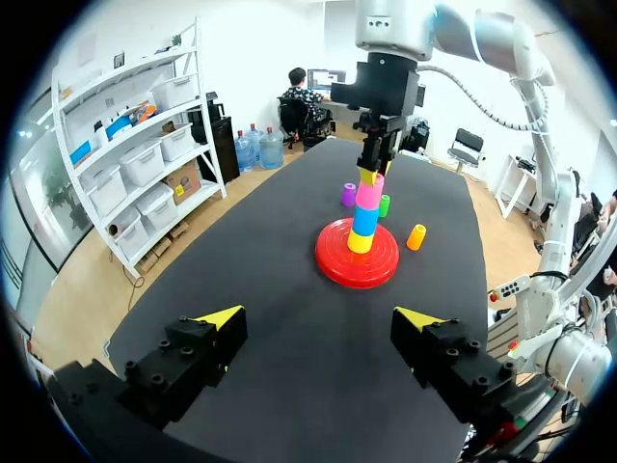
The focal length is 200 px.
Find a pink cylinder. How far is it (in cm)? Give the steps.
Location: (369, 195)
Endpoints: (358, 188), (381, 193)
Size in the image = √((381 - 358)² + (193 - 188)²) = 24 px
Actual size ≈ 3.6 cm
Depth = focal length · actual size / size in the image = 200 · 3.6 / 24 = 30.0 cm
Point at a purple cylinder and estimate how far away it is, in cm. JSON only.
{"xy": [348, 198], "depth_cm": 51.4}
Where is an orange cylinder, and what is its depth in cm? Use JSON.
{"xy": [416, 236], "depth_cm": 40.6}
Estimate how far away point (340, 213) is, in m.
0.51
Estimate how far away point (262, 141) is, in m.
1.81
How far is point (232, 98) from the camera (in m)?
1.68
